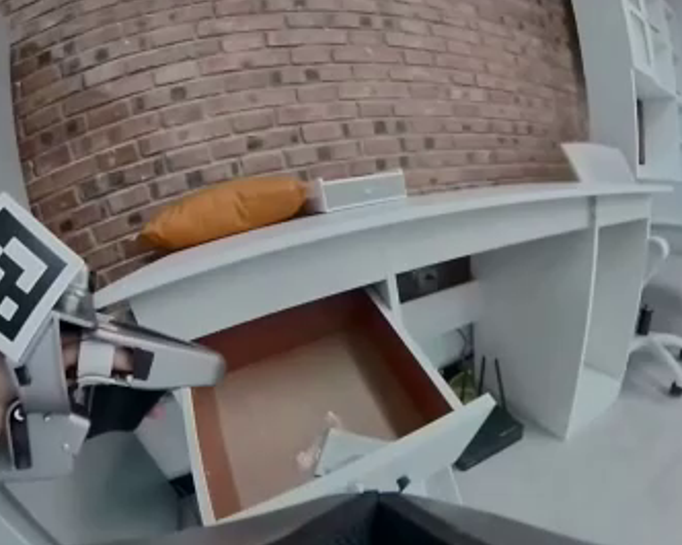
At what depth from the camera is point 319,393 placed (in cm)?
45.0

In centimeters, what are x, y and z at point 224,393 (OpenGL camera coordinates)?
(-19.0, -18.6, -46.1)

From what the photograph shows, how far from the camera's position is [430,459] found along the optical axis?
0.860ft

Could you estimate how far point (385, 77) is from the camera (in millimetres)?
932

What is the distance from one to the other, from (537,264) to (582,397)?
500mm

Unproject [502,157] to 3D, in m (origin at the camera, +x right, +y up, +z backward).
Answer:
(0.620, 0.480, -1.136)

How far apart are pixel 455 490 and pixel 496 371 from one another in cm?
46.4

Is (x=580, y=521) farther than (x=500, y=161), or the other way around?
(x=500, y=161)

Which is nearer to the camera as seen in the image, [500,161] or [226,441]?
[226,441]

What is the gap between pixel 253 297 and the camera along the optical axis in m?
0.364

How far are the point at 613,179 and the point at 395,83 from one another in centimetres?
91.2

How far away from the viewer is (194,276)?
1.101 ft

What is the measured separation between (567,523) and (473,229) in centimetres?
77.4

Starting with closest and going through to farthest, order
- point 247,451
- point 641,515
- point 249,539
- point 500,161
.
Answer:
point 249,539, point 247,451, point 641,515, point 500,161

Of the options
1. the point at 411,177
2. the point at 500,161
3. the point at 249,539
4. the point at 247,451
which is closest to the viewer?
the point at 249,539

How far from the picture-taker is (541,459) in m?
0.690

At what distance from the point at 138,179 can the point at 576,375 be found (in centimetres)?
126.8

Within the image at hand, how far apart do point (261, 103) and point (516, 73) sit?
101.6 cm

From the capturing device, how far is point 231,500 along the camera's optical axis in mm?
292

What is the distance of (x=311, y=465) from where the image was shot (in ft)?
1.168

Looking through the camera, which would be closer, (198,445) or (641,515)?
(198,445)

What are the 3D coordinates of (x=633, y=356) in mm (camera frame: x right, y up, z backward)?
(1270, -308, -969)

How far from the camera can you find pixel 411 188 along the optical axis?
102.5 cm
